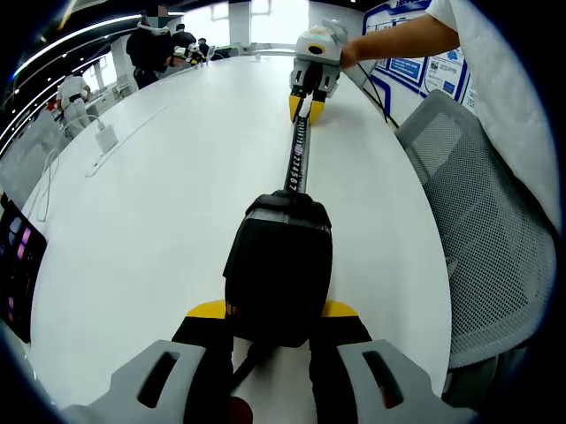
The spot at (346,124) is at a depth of 321 mm.
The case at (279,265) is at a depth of 69 mm.
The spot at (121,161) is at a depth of 241 mm.
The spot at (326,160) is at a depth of 240 mm.
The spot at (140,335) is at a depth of 101 mm.
